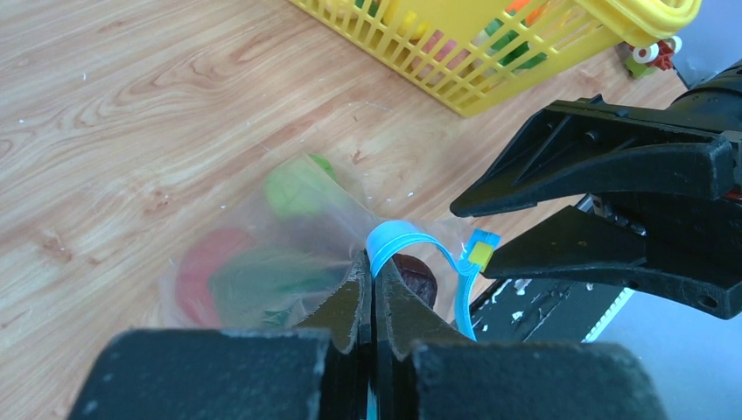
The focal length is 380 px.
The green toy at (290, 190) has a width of 7.4 cm.
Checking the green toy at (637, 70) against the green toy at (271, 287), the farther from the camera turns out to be the green toy at (637, 70).
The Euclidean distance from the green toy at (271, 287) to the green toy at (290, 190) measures 9.8 cm.
